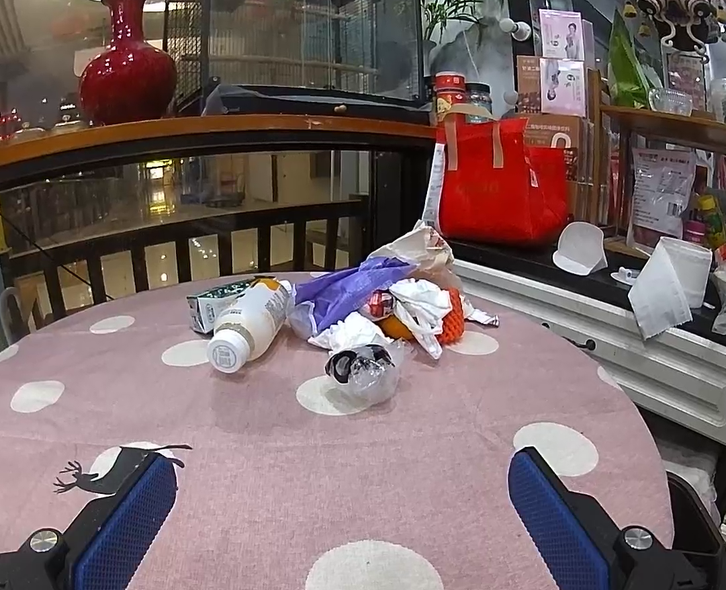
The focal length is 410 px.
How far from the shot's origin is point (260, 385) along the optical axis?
36.9 cm

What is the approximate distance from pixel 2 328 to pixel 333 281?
73.6 cm

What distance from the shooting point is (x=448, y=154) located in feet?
2.816

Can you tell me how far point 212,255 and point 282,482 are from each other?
112.1cm

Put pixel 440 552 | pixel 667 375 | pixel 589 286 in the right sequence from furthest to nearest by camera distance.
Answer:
1. pixel 589 286
2. pixel 667 375
3. pixel 440 552

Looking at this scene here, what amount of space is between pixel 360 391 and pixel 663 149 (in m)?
0.804

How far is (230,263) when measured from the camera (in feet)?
4.226

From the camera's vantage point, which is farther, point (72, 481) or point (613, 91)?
point (613, 91)

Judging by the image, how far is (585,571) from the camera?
6.1 centimetres

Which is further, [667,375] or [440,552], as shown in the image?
[667,375]

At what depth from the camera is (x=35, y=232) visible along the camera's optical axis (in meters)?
0.960

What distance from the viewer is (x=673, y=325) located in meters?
0.503

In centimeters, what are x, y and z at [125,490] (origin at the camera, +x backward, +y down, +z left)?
(-8.0, 4.6, 5.7)

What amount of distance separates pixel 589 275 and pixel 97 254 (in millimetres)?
1211

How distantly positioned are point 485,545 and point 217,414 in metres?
0.231

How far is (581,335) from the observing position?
63.4 cm

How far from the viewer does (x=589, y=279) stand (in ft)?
2.060

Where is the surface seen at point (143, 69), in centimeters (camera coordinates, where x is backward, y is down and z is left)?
(-69.1, -49.2, 45.1)

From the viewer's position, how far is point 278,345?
1.487 feet

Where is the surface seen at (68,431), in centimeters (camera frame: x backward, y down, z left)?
(-27.3, 11.1, 25.1)

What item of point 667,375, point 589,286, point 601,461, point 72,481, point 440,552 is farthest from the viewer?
point 589,286

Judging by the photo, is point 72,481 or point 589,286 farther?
point 589,286

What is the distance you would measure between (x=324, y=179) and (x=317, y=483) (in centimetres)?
135.8
